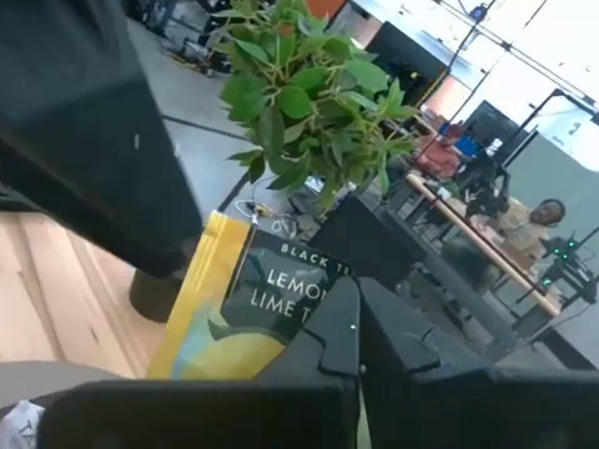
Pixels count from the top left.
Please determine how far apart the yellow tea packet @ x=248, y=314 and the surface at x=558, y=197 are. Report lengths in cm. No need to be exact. I'd say 416 cm.
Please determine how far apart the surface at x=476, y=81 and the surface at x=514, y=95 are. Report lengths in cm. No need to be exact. I'd say 38 cm.
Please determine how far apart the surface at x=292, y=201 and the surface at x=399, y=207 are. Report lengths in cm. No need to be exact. I'd say 91 cm.
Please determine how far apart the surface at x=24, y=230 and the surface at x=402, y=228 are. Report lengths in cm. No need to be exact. I'd say 258 cm.
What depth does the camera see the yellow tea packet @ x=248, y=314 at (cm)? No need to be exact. About 11 cm from the camera.
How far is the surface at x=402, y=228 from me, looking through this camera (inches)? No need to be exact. 113 in, roughly.
